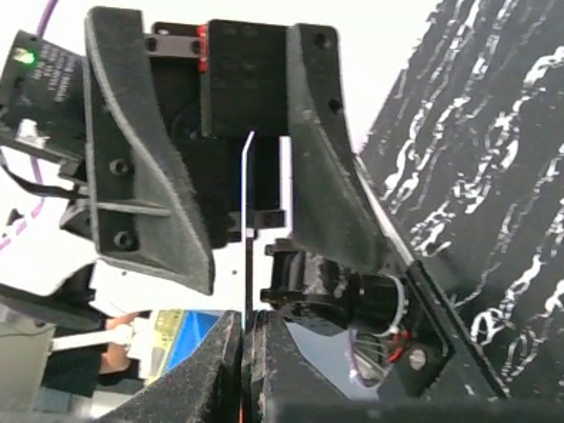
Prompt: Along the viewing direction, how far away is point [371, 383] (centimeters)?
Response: 59.5 centimetres

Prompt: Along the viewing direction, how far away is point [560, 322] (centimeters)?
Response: 39.5 centimetres

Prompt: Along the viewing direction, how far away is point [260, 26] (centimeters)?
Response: 25.8 centimetres

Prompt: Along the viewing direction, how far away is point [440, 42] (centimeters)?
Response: 66.5 centimetres

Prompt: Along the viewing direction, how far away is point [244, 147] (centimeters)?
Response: 24.7 centimetres

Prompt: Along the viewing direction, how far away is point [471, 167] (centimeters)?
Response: 54.2 centimetres

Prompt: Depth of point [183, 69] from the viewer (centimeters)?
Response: 25.3 centimetres

